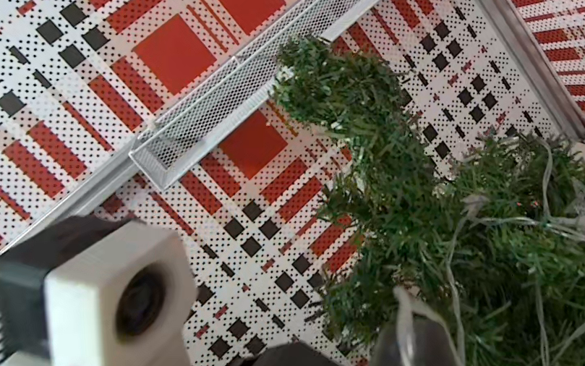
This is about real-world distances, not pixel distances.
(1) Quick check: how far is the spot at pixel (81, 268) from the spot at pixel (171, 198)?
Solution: That's roughly 54.1 cm.
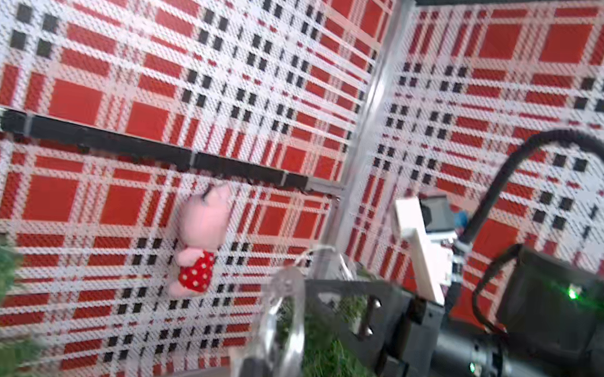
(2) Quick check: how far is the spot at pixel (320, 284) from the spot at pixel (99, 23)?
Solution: That's roughly 47.2 cm.
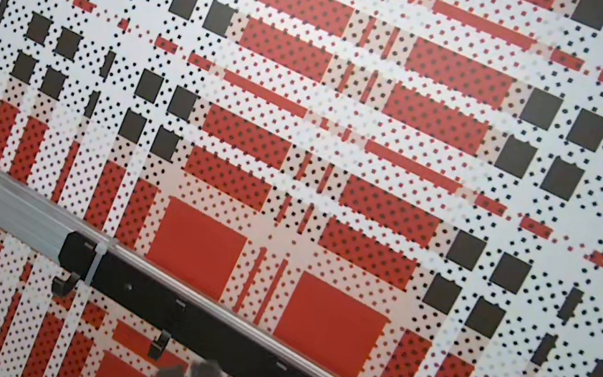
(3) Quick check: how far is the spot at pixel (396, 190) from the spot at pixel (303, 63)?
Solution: That's roughly 10.9 cm.
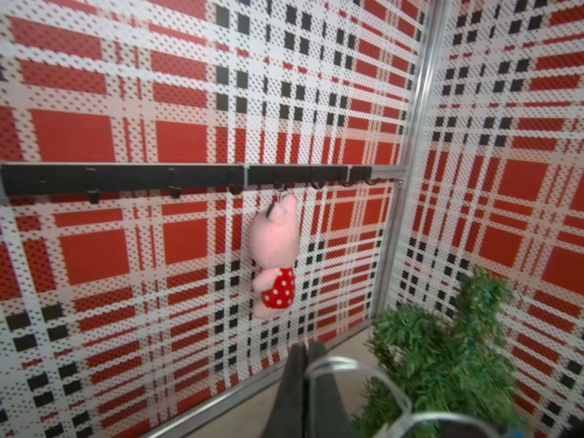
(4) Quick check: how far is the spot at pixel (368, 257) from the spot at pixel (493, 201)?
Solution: That's roughly 33.7 cm.
